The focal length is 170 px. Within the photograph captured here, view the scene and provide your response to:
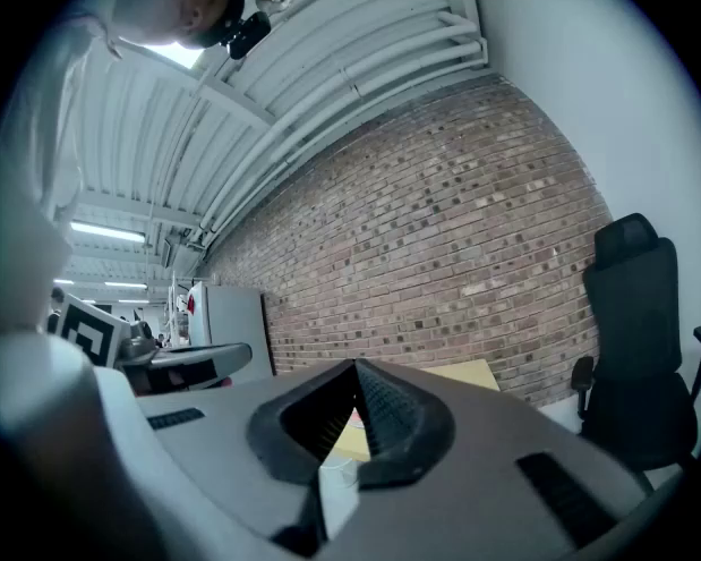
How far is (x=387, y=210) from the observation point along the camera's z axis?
994mm

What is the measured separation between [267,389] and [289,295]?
1423 mm

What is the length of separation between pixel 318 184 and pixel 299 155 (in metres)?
0.35

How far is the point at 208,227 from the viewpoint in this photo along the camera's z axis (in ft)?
6.50

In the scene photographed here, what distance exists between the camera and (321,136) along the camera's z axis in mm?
1143

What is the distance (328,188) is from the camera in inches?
49.00

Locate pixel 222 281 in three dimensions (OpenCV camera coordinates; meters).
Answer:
(-1.925, 0.032, 2.235)

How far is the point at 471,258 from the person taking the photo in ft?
2.46

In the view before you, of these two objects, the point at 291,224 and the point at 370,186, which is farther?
the point at 291,224

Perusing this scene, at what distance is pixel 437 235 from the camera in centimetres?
84.3

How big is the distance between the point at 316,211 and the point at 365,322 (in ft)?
3.04

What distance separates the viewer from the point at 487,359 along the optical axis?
2.233 feet

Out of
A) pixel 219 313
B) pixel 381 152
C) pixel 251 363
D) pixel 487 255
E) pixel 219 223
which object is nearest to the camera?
pixel 487 255

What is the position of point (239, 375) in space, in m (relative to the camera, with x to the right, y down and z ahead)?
(-0.884, 0.763, 1.135)

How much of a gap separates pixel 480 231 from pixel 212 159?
252.3 cm

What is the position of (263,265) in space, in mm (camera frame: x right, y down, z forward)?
(-893, -146, 1637)

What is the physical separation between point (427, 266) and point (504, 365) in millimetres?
664

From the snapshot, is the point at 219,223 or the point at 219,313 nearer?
the point at 219,313

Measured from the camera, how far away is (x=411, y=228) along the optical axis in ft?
3.01

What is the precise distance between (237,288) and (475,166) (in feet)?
6.42

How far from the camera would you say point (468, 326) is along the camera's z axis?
0.75 meters

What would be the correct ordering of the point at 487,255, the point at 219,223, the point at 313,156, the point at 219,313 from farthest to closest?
1. the point at 219,223
2. the point at 313,156
3. the point at 219,313
4. the point at 487,255

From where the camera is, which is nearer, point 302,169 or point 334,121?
point 334,121
